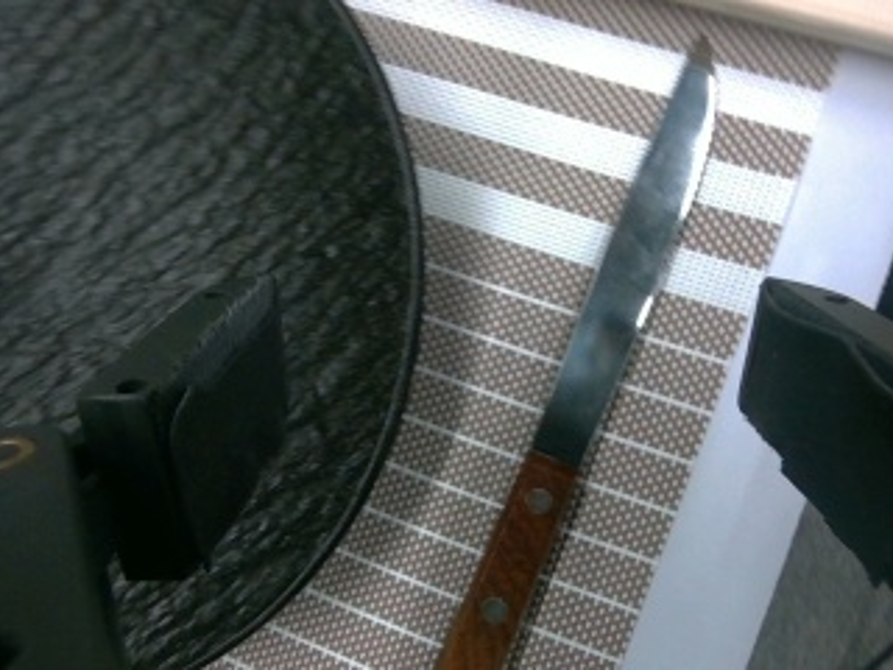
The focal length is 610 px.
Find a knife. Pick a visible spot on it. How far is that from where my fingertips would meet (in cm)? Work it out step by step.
Where the fingertips would meet: pixel (526, 346), depth ≈ 11.2 cm
Knife: pixel (584, 378), depth ≈ 14.4 cm
Forward = object depth - fingertip depth = 14.4 - 11.2 = 3.2 cm
Right of the fingertips ≈ 1.7 cm
Down from the fingertips ≈ 0.8 cm
Straight-line distance = √(forward² + right² + down²) = √(3.2² + 1.7² + 0.8²) = 3.7 cm
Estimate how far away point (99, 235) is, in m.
0.158
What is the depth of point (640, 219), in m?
0.144
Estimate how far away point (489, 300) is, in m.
0.151
